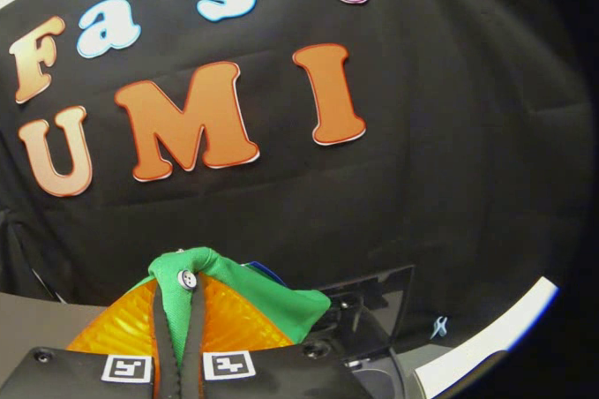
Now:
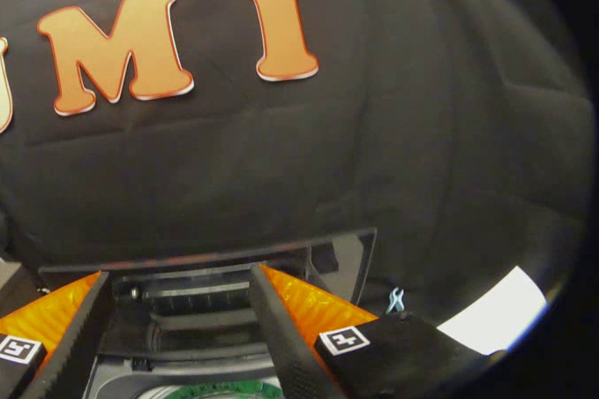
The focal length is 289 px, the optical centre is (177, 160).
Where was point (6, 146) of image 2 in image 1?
[83, 205]
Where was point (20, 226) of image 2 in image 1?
[88, 275]
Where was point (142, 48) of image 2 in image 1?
[213, 122]
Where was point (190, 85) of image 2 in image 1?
[256, 154]
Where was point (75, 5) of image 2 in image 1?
[149, 79]
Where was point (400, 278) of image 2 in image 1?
[443, 307]
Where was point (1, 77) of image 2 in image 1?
[80, 143]
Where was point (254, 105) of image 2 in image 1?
[312, 168]
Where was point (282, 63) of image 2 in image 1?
[335, 129]
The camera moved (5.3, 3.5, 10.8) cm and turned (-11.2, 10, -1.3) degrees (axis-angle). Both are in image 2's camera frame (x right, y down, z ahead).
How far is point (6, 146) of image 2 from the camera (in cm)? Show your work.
In image 1: (83, 205)
Lens distortion: too large to triangulate
Estimated depth: about 81.0 cm
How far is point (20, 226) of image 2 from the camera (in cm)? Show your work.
In image 1: (88, 275)
Lens distortion: too large to triangulate
Estimated depth: about 96.2 cm
